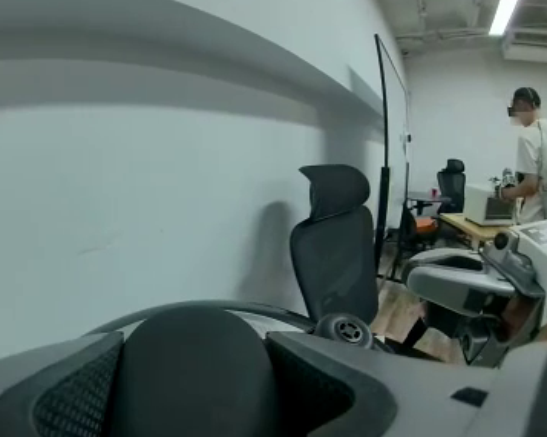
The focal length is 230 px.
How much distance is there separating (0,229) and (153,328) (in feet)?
1.306

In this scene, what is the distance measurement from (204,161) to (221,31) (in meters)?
0.309

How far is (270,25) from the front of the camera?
0.478 metres

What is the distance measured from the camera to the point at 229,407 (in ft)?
0.206

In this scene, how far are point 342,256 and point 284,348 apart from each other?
2.546 feet

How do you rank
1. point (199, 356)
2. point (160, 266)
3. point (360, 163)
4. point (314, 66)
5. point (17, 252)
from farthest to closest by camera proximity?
1. point (360, 163)
2. point (314, 66)
3. point (160, 266)
4. point (17, 252)
5. point (199, 356)

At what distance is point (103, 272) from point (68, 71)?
40.5cm

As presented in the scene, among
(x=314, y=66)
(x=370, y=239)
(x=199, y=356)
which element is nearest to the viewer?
(x=199, y=356)

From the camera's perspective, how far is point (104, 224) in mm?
367

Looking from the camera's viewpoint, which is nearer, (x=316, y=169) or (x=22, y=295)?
(x=22, y=295)

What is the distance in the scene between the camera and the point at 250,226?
2.508 ft

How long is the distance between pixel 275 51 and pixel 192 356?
682mm

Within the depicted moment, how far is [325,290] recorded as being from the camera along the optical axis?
2.429 feet

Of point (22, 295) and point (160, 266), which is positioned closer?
point (22, 295)

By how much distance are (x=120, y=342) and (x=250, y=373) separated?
53 millimetres

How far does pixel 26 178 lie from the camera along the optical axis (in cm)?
23.3

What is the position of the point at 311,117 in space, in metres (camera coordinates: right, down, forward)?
(0.190, -0.455, 1.054)

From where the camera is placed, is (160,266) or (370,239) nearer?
(160,266)

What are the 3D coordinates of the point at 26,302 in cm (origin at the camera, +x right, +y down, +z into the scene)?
(-42.2, 16.0, 24.2)

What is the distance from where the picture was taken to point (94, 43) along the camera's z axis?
11.24 inches

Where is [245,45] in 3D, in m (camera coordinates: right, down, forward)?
(-0.040, -0.420, 0.494)

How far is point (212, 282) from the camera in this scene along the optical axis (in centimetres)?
65.1

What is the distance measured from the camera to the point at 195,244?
0.576 meters
